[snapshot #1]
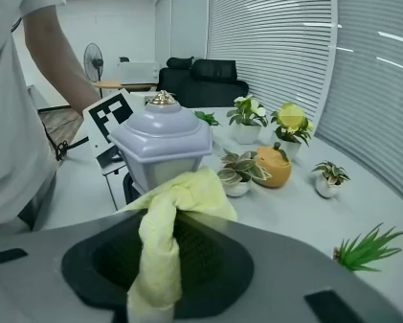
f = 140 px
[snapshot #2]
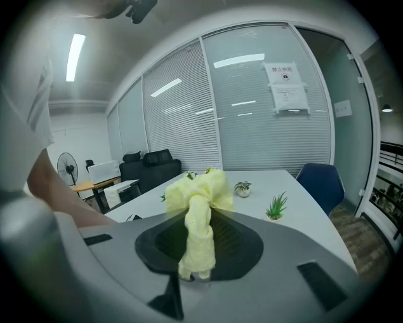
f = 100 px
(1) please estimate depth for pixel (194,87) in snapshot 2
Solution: About 34.9 inches.
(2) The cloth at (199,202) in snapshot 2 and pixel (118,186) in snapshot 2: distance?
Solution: About 50.1 inches.
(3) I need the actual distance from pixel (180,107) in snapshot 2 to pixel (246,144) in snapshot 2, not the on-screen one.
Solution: About 33.0 inches.
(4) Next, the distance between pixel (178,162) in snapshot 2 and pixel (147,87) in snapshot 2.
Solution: About 52.2 inches.
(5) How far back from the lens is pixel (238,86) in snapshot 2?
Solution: About 28.0 inches.
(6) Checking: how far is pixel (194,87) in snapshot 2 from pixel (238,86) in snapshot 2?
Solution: About 18.8 inches.
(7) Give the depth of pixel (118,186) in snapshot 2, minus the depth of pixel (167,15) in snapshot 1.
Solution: -29.7 inches.
